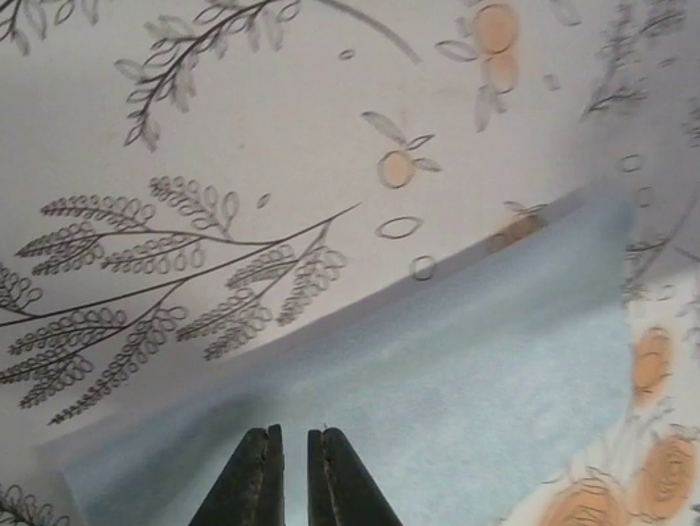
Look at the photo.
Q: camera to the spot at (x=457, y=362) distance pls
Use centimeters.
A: 13.7 cm.
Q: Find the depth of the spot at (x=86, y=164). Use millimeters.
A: 90 mm.
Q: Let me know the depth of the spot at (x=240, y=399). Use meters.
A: 0.109 m.
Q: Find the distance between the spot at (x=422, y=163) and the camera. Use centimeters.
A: 12.7 cm.
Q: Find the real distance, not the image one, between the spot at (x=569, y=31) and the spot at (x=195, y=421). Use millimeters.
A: 128 mm.
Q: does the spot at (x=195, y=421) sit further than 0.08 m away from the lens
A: Yep.
